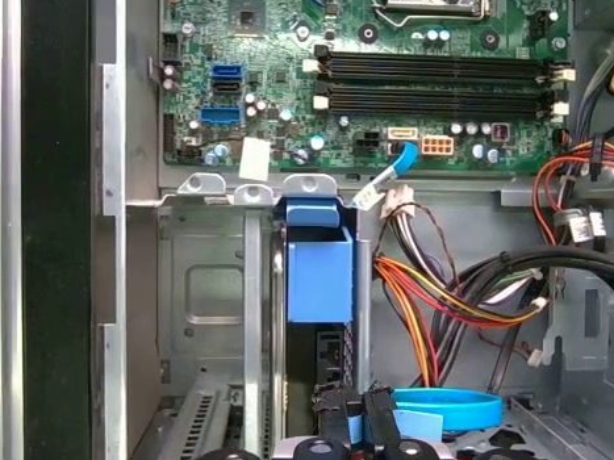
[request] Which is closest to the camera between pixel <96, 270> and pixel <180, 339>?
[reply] pixel <96, 270>
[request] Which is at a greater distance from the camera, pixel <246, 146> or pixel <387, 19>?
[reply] pixel <387, 19>
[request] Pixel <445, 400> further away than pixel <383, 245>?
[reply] no
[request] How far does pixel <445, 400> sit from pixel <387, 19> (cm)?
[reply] 21.7 cm
